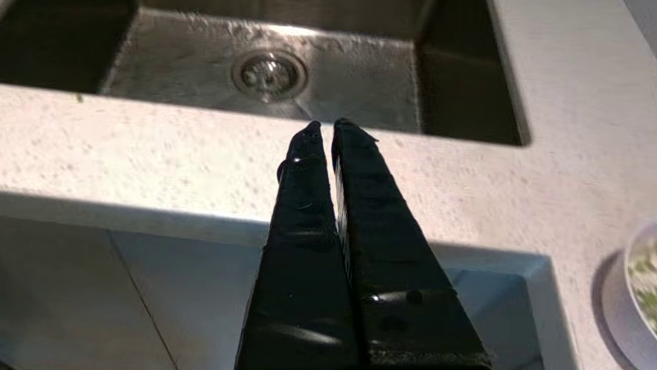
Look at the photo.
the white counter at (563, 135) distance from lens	419 millimeters.
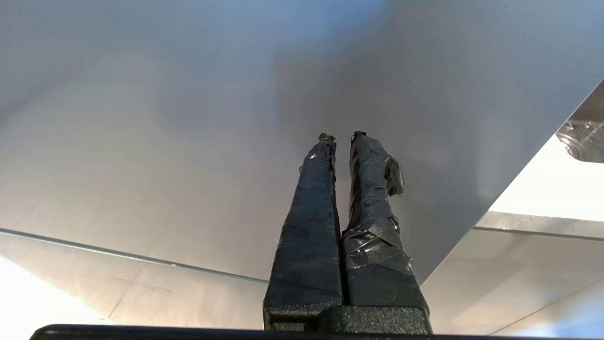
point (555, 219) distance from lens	377 millimeters.
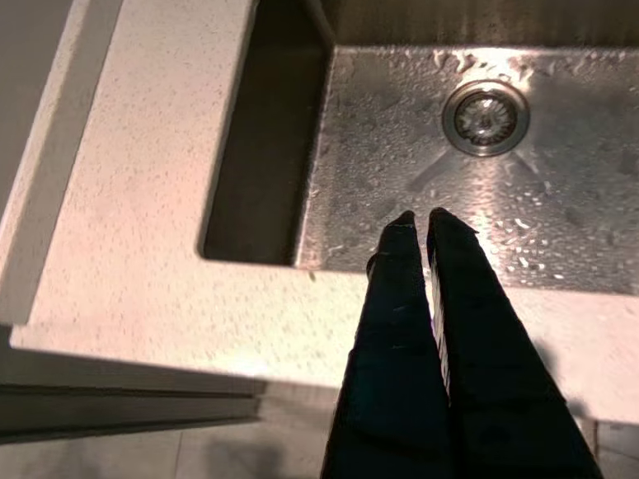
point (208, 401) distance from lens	1056 millimeters.
